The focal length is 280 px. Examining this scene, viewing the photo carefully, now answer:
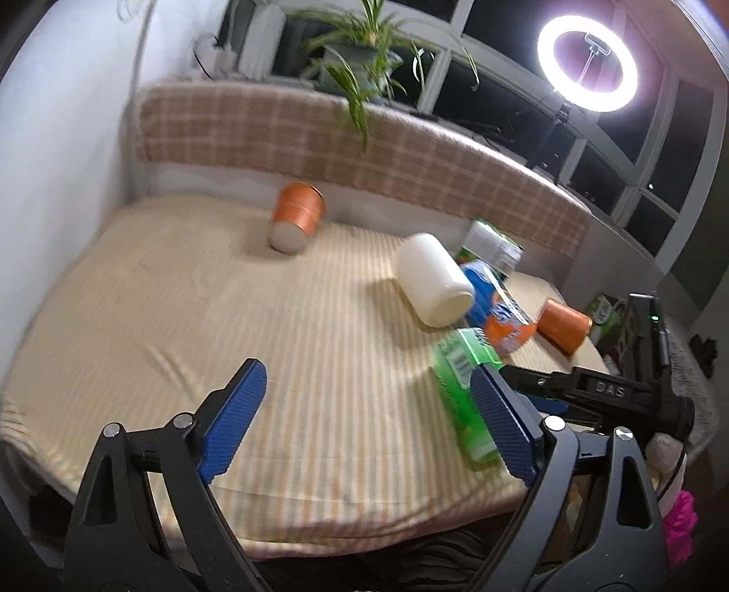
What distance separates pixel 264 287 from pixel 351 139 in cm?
25.4

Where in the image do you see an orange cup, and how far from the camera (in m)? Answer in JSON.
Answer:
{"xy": [297, 216], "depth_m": 0.335}

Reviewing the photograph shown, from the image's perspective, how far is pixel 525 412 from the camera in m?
0.073

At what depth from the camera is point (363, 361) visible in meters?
0.262

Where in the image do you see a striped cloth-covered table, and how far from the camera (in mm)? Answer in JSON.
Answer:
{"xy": [182, 318], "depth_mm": 228}

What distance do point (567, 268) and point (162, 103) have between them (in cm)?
93.6

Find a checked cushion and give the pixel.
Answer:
(367,155)

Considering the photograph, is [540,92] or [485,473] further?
[540,92]

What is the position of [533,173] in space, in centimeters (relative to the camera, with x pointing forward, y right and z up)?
(45.5, 33.9, 23.2)

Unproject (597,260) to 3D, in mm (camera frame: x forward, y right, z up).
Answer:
(585, 654, 80)

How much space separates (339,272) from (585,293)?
78.7 cm

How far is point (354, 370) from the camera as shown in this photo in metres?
0.251

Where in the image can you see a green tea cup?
[464,396]

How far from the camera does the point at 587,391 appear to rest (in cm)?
12.8

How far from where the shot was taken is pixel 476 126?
105.4cm

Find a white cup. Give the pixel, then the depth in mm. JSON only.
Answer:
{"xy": [432, 284], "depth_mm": 295}

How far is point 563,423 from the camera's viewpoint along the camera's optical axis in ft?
0.208

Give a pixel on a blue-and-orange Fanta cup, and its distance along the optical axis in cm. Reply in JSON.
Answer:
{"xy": [499, 314], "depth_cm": 29.8}

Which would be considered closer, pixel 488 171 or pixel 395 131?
pixel 395 131

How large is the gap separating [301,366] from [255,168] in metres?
0.324

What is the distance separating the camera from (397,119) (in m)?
0.365

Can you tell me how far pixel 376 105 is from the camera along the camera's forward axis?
377mm

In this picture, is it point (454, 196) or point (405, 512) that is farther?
point (454, 196)
